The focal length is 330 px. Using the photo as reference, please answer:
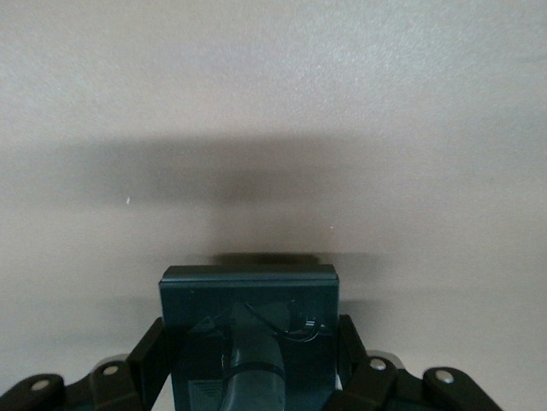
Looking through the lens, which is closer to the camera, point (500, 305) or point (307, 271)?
point (307, 271)

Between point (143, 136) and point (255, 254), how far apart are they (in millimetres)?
73

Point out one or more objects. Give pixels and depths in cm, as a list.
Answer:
- phone [249,329]: 12.9 cm

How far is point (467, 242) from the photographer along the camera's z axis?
0.485ft

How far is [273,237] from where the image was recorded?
0.153m

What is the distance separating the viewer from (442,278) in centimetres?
15.3

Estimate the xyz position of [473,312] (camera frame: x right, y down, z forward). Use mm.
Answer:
(95, 51, 157)

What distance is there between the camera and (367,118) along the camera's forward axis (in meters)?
0.137

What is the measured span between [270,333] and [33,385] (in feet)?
0.254

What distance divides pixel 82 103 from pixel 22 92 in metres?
0.027

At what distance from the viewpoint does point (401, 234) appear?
0.149m

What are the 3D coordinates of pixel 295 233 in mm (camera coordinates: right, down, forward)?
(9, 12, 152)

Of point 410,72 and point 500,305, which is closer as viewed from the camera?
point 410,72

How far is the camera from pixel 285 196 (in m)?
0.148

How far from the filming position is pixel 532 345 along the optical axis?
0.160m

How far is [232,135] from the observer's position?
14.2cm

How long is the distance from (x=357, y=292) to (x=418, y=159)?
0.067 m

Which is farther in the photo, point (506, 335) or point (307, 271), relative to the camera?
point (506, 335)
